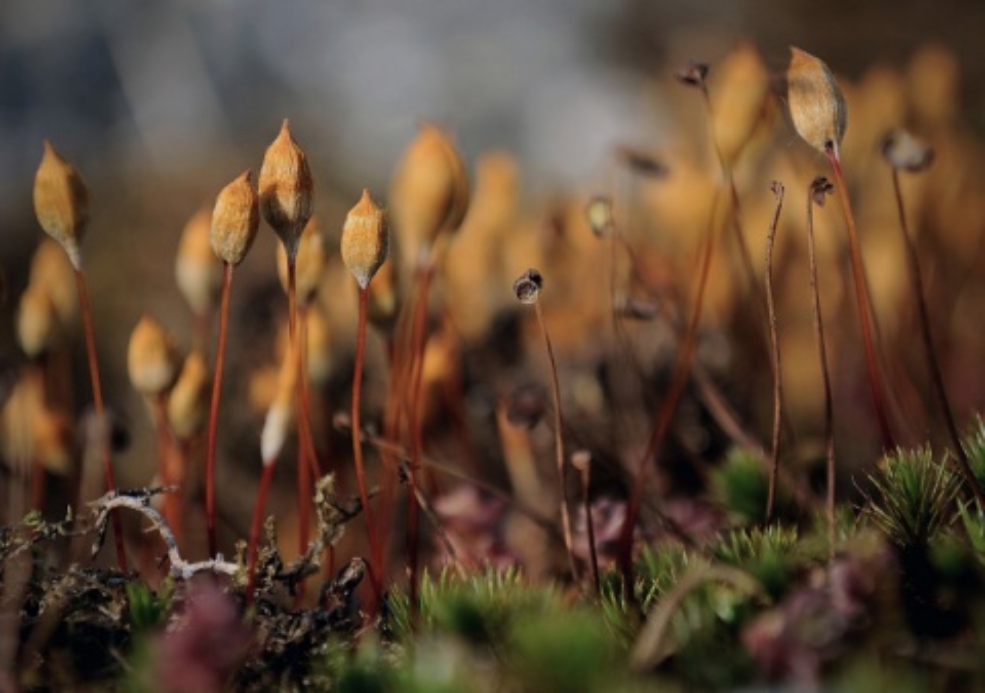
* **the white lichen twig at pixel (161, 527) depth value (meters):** 0.09
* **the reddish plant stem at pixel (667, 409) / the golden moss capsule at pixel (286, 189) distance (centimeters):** 3
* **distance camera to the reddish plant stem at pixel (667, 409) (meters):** 0.11
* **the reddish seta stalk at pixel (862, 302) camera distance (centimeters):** 10
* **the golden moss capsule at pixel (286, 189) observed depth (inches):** 4
